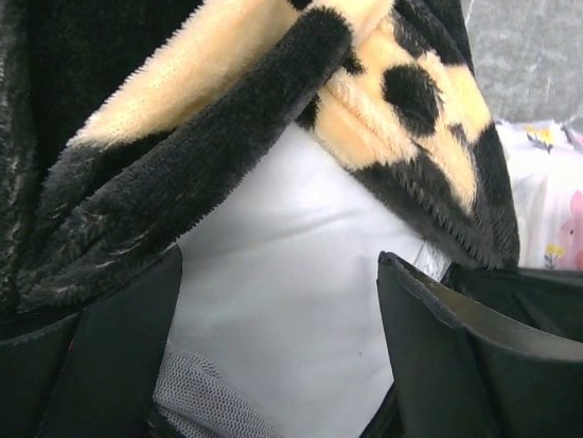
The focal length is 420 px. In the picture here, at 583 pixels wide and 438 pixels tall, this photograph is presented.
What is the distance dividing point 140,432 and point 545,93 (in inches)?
18.47

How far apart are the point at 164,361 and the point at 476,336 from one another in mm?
101

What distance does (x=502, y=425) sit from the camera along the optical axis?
0.202 feet

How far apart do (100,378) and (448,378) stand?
73 mm

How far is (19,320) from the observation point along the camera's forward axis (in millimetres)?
82

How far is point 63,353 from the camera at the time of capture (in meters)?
0.076

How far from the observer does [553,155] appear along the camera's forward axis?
12.83 inches

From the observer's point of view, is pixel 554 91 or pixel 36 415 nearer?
pixel 36 415

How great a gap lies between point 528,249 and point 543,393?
0.997 ft

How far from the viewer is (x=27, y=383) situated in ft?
0.218

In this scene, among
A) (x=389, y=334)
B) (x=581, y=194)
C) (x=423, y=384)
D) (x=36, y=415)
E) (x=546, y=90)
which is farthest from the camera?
(x=546, y=90)

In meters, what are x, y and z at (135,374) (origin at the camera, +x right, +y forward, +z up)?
(-0.041, 0.110, -0.041)

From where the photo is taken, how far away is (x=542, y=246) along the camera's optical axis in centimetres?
31.3

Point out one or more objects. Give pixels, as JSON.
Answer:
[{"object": "exposed pillow", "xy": [295, 378]}]

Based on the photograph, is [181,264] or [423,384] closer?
[423,384]

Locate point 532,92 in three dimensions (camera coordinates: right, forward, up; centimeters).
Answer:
(24.4, 41.2, 12.8)

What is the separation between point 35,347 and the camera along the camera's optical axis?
6.9 centimetres

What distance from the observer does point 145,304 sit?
11.5 centimetres
